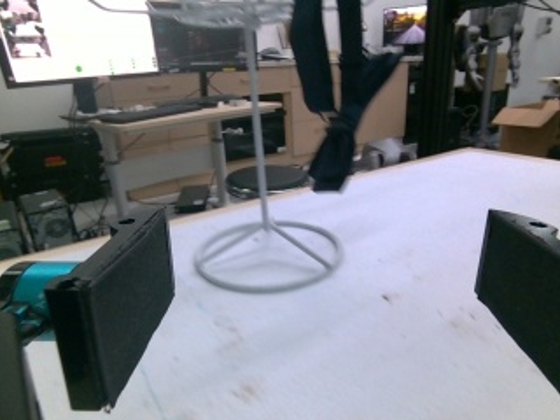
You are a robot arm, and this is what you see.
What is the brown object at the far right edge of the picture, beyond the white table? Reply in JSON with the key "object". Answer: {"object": "cardboard box"}
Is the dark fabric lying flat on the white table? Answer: No, the dark fabric is hanging from the stand.
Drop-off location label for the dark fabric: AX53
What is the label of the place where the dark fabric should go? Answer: The dark fabric should go to the location labelled AX53.
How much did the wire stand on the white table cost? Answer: Can't tell from the photo.
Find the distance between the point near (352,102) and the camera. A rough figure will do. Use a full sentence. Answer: The z-distance from the camera to the point near (352,102) is 0.3 m.
